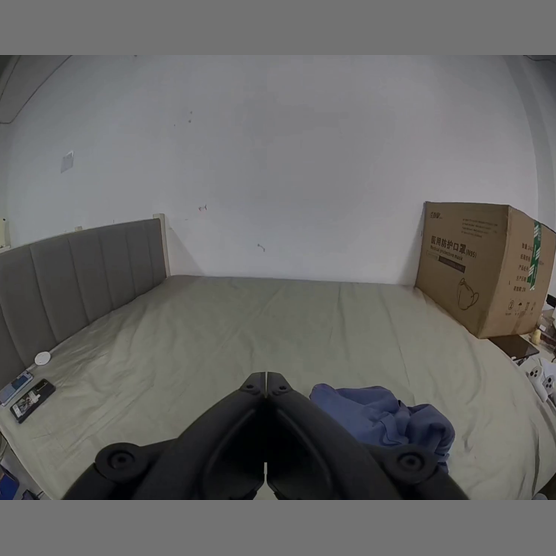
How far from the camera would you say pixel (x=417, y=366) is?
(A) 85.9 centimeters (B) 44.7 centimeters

B

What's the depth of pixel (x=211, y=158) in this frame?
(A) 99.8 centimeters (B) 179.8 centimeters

A

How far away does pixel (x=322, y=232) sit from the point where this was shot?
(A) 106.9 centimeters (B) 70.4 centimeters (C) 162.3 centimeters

A

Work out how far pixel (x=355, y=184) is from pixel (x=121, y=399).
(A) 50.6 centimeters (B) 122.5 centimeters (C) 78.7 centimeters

B

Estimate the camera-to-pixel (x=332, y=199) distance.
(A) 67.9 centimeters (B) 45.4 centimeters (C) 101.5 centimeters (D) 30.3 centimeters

C

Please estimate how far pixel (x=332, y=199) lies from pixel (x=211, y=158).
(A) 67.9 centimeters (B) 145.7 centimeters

A

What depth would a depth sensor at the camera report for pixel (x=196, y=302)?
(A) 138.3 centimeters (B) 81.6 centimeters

B

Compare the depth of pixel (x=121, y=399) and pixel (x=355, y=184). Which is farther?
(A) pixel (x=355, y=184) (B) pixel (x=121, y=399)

A

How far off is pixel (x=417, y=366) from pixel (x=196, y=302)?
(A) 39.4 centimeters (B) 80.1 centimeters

B

